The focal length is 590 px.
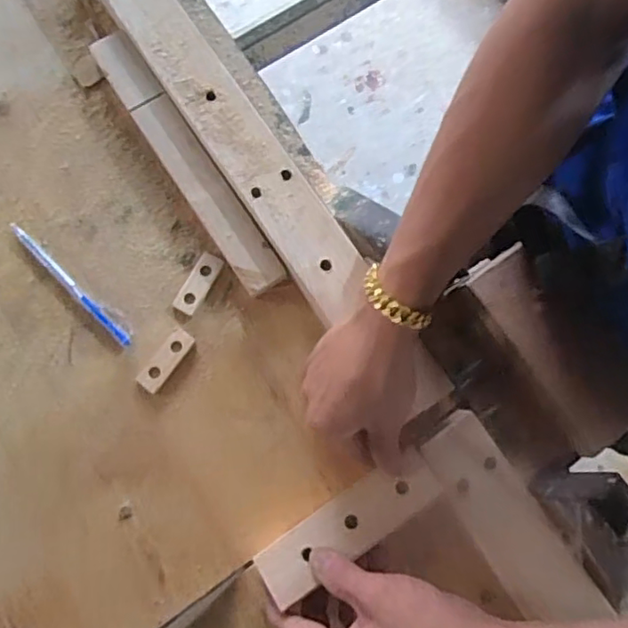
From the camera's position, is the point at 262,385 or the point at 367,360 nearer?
the point at 367,360

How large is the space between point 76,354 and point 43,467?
85 millimetres

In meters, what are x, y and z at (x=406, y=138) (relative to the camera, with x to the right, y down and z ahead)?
(0.205, -0.391, 1.287)

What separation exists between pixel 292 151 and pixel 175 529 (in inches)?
12.75

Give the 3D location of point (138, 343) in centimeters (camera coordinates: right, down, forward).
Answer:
(-13.8, 2.3, 46.9)

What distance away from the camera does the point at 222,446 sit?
0.465 m

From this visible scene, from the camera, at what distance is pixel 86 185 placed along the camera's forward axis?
48.7 cm

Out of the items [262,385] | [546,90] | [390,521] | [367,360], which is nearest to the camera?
[546,90]

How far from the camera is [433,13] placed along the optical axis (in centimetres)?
133.2

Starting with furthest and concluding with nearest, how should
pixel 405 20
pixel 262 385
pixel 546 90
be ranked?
pixel 405 20, pixel 262 385, pixel 546 90

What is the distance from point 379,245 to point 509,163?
139mm

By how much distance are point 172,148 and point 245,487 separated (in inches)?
10.82

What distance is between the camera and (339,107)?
4.278 feet

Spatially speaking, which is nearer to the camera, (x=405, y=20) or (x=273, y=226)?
(x=273, y=226)

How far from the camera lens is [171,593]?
0.448 meters

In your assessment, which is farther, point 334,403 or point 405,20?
point 405,20

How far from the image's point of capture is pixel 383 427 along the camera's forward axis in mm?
399

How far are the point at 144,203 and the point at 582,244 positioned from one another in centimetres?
33.7

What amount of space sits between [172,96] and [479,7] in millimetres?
1133

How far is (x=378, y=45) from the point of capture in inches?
52.73

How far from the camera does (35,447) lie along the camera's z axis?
455 millimetres

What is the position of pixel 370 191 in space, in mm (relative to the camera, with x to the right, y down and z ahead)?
(123, -267, 1269)

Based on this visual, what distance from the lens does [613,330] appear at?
43.0cm
